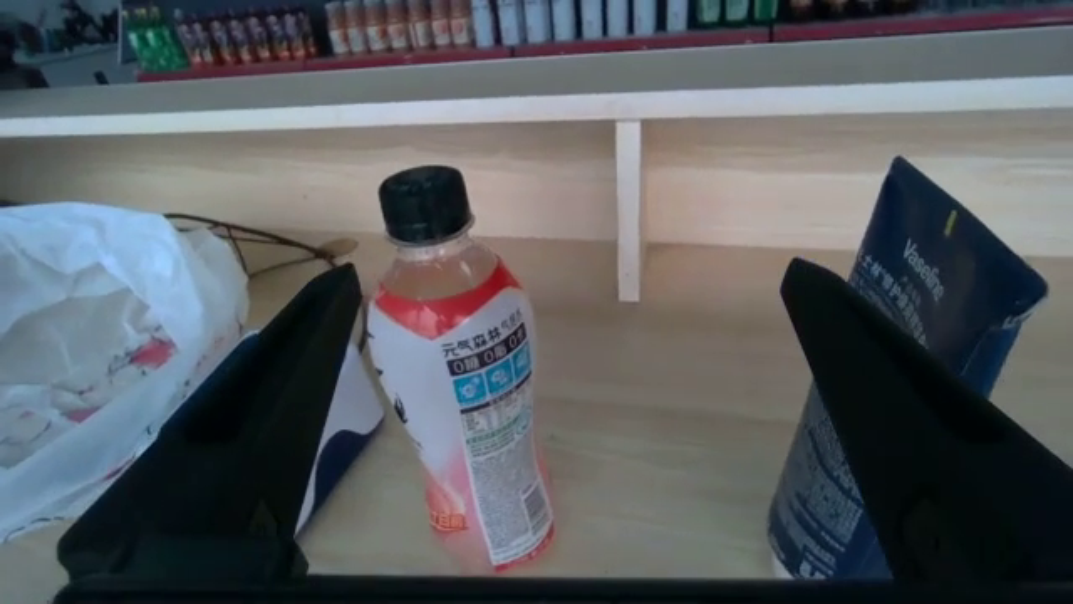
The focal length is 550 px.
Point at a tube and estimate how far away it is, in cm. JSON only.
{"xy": [948, 267], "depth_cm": 15.7}
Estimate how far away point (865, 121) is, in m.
0.434
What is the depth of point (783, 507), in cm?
23.8
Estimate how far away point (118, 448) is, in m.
0.355
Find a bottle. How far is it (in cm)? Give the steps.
Position in the image: (470, 403)
Endpoints: (380, 376), (532, 360)
Apparent span = √((532 - 380)² + (376 - 360)²) = 153 px
True span ≈ 5.5 cm
Depth = focal length · true span / apparent span = 550 · 5.5 / 153 = 19.8 cm
